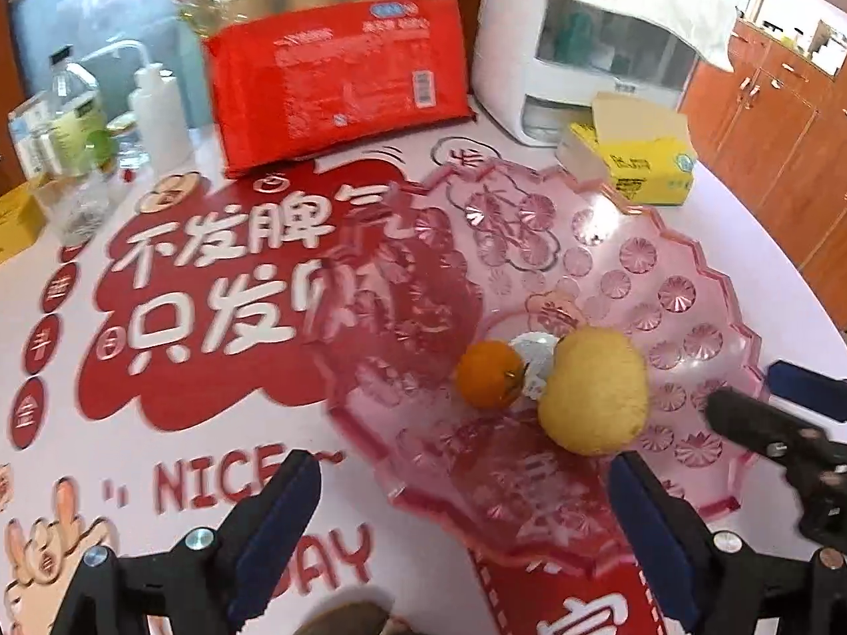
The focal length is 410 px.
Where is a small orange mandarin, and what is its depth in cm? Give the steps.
Position in the image: (489, 375)
Opposite edges: (489, 340), (489, 409)
Apparent size = 409 - 340 = 69 px
Actual size: about 3.9 cm
Distance = focal length * actual size / apparent size = 410 * 3.9 / 69 = 23.2 cm
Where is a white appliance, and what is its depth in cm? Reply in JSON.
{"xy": [588, 8], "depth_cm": 29.5}
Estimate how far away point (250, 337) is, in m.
0.25
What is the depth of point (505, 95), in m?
0.40
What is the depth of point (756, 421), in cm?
11.5
